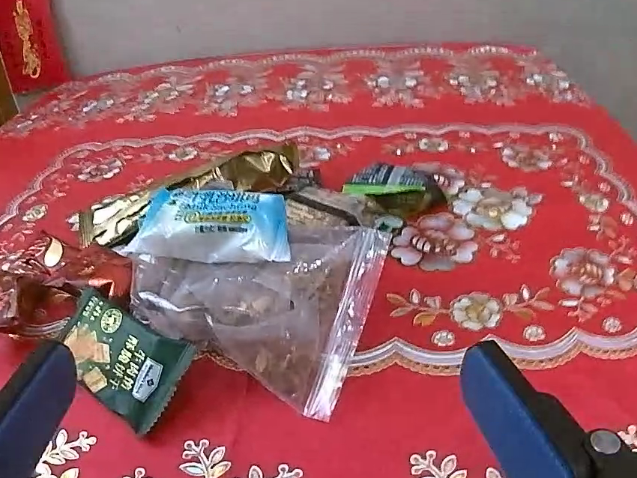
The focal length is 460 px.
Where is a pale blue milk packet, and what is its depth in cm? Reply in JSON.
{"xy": [217, 227], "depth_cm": 22.3}
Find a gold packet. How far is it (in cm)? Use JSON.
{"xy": [258, 171], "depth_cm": 33.3}
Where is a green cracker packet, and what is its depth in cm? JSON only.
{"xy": [122, 366], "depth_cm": 21.7}
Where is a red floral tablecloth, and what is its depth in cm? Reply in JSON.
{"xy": [536, 285], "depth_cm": 23.8}
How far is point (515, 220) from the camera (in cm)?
29.0
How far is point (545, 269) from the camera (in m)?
0.248
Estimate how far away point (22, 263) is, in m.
0.326
